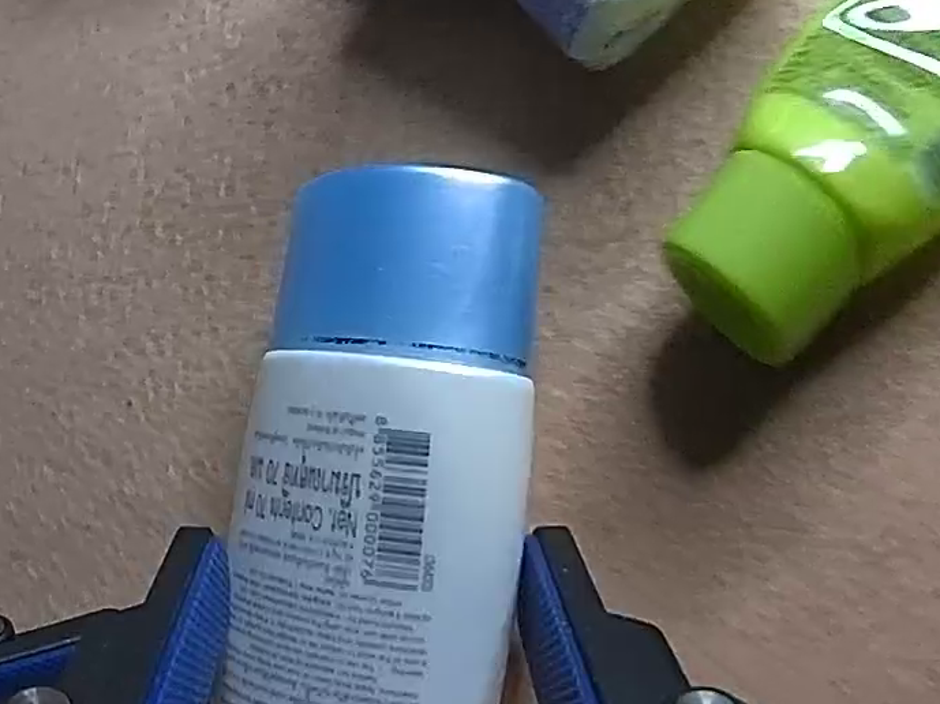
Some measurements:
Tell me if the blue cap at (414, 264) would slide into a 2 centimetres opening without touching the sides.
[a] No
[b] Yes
[a] No
